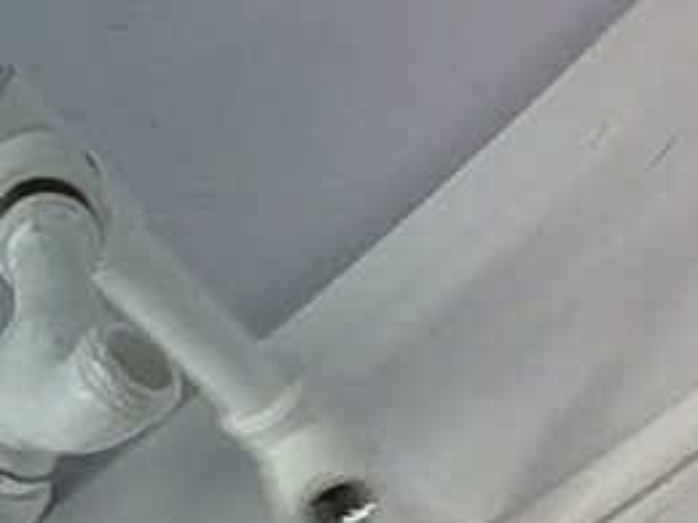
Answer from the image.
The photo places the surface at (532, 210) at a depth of 62.3 centimeters.
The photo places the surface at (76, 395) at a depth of 16.5 centimeters.
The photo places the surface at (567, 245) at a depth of 57.7 centimeters.
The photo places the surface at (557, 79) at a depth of 72.0 centimeters.
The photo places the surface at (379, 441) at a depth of 55.4 centimeters.
